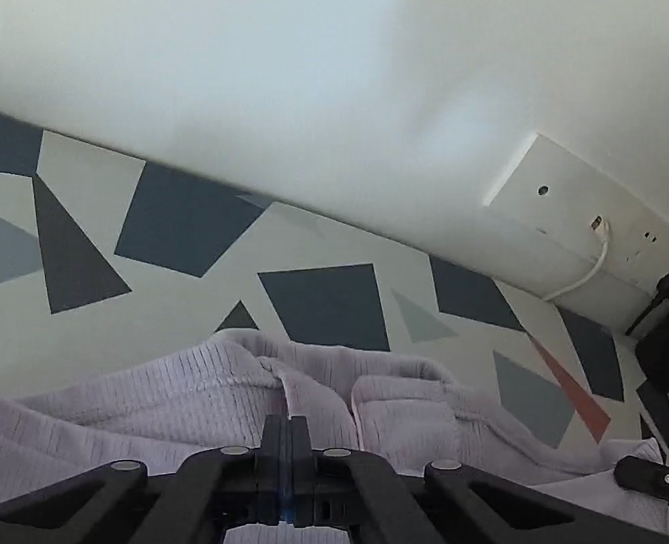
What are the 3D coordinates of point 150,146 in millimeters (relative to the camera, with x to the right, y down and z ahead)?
(-152, -108, 393)

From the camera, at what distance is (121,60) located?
342 mm

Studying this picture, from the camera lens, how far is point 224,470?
95 mm

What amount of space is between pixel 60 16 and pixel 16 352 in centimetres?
26.0

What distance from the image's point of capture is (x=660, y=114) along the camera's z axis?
0.39 meters

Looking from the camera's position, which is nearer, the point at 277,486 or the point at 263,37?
the point at 277,486

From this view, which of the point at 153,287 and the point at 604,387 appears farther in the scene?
the point at 604,387

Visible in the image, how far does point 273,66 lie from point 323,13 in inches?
2.23

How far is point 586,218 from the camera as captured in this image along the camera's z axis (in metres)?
0.47

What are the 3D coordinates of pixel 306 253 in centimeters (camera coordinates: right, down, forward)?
(-2.2, -1.5, 39.8)

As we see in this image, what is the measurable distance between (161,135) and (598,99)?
381 mm

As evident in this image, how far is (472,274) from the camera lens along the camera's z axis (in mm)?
491

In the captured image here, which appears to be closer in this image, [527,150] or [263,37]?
[263,37]

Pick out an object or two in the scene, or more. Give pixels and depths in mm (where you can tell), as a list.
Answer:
- socket panel [587,214]: 465 mm
- lilac ribbed garment [83,423]

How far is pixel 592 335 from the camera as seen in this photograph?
528 millimetres

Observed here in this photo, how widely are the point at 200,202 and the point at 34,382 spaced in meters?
0.20

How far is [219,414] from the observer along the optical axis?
0.695ft

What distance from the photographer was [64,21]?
12.30 inches
